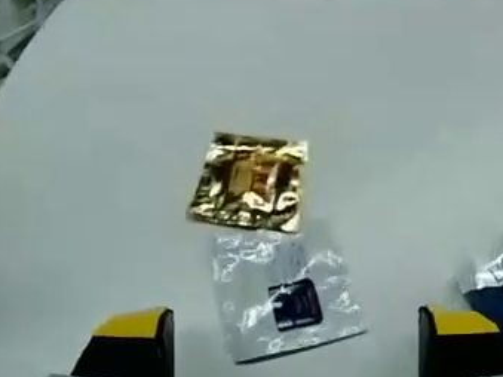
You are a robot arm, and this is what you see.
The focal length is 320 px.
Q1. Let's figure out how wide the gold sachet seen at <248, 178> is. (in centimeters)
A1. 6.1 cm.

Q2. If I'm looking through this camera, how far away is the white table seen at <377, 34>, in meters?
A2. 0.300 m.

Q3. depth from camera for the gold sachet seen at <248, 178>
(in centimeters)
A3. 18.4 cm.

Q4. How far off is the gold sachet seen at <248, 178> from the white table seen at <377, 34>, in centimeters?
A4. 22.5 cm.

